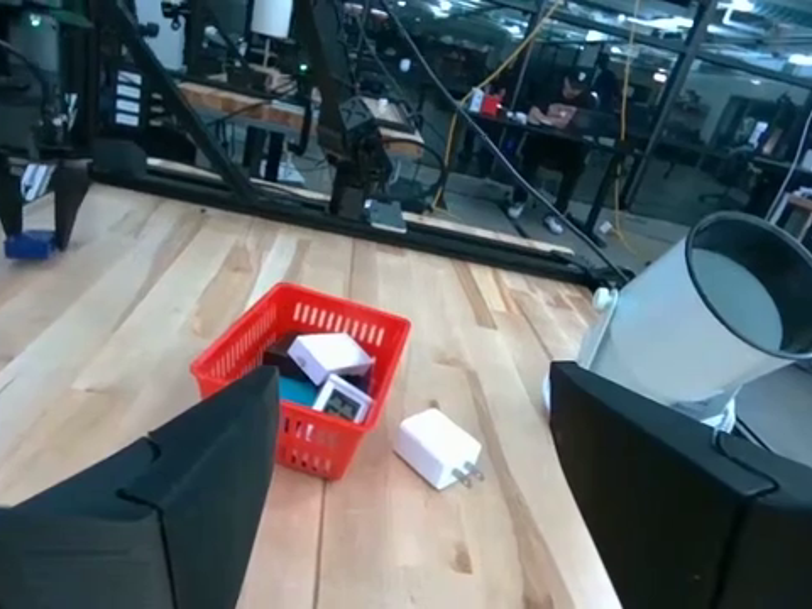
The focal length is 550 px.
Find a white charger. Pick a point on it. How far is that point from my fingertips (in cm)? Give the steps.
Where the fingertips would meet: pixel (427, 393), depth: about 10.9 cm
White charger: pixel (438, 449), depth: about 35.4 cm
Ahead = object depth - fingertip depth = 35.4 - 10.9 = 24.5 cm
Right of the fingertips: about 3.1 cm
Down from the fingertips: about 7.8 cm
Total distance = sqrt(ahead^2 + right^2 + down^2) = sqrt(24.5^2 + 3.1^2 + 7.8^2) = 25.9 cm
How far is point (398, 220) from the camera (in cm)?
80.2
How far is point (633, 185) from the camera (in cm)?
431.8
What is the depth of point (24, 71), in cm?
45.3
